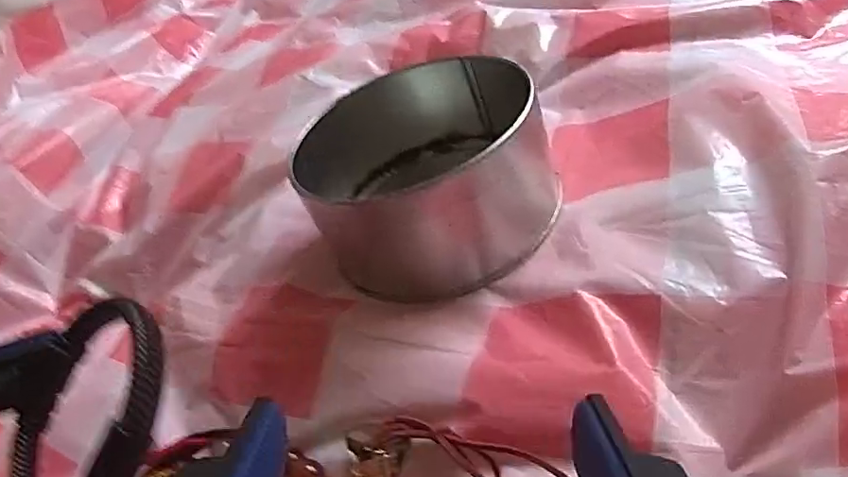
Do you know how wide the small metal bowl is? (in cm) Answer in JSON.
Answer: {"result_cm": 8.8}
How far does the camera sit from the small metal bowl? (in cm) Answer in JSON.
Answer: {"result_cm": 27.1}
